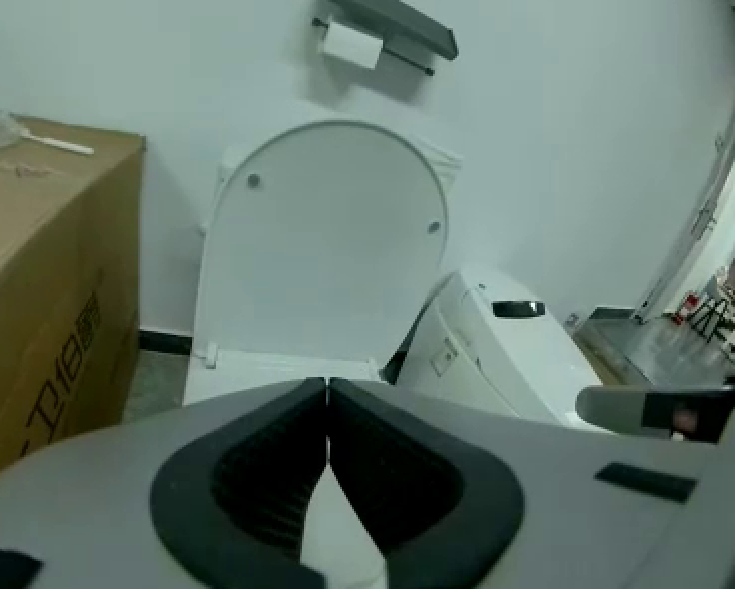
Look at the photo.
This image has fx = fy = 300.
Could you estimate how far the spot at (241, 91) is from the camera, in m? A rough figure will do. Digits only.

0.47

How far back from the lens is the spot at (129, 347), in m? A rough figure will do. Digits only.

0.66

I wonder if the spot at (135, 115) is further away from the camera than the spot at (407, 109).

No

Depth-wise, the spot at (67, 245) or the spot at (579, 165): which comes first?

spot at (67, 245)

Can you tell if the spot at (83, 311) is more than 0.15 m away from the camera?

Yes

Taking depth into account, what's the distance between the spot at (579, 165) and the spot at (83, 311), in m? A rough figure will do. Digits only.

1.38

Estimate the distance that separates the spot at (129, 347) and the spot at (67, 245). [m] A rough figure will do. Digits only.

0.51

